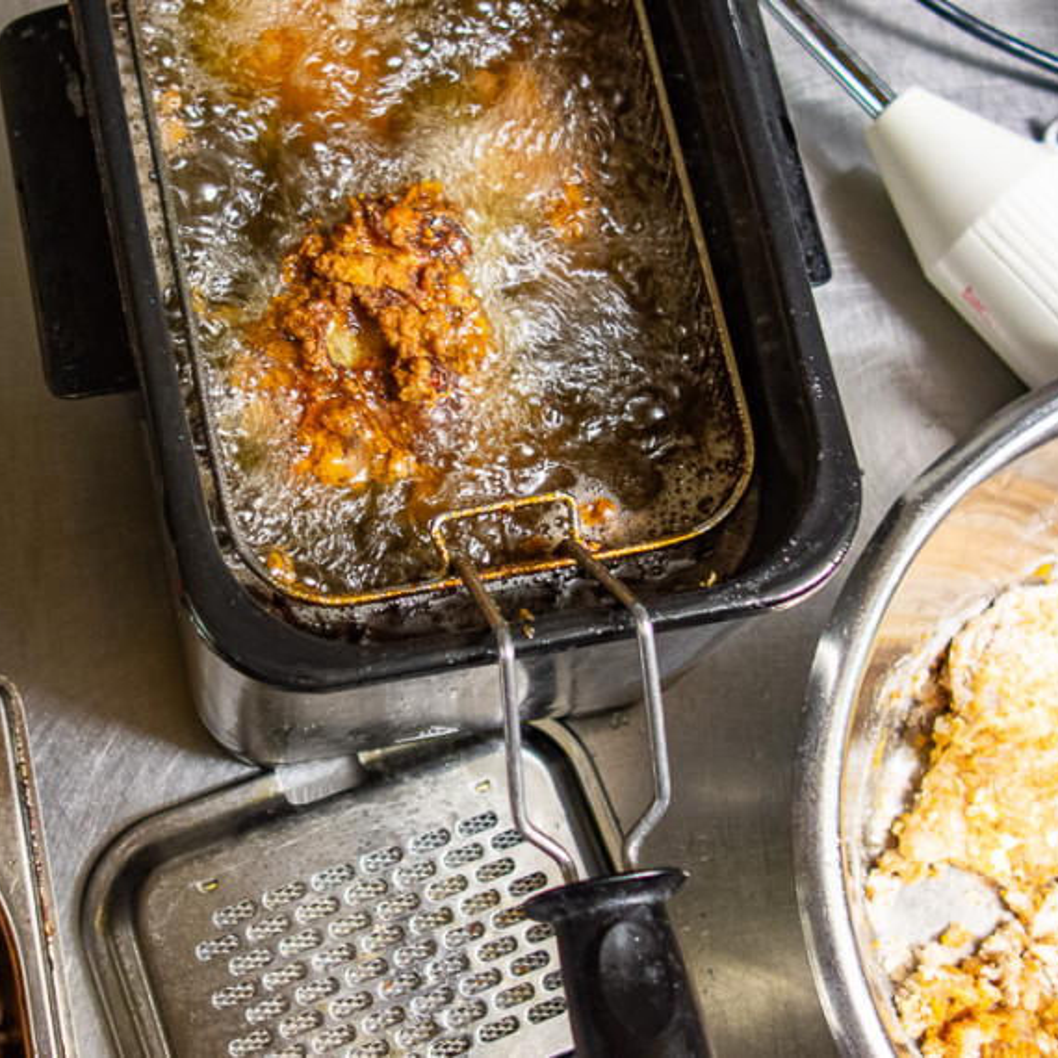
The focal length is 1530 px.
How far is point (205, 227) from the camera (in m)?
0.519
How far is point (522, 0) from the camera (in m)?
0.561
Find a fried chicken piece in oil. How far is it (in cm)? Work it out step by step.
Position in the image: (370, 335)
Edges: (307, 472), (433, 182)
Span in pixels = √((433 - 307)² + (472 - 182)²) = 316 px
Physical span ≈ 10.8 cm
Depth = focal length · physical span / span in pixels = 1530 · 10.8 / 316 = 52.3 cm
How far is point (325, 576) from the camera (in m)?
0.495
